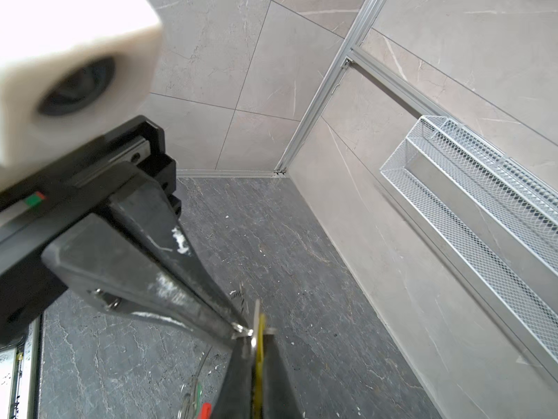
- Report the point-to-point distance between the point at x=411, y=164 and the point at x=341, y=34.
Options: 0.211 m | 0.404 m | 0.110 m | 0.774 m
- 0.404 m
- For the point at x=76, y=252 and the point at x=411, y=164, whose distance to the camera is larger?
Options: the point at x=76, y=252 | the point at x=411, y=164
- the point at x=411, y=164
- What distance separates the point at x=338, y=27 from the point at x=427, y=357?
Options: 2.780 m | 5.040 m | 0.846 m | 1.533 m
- 0.846 m
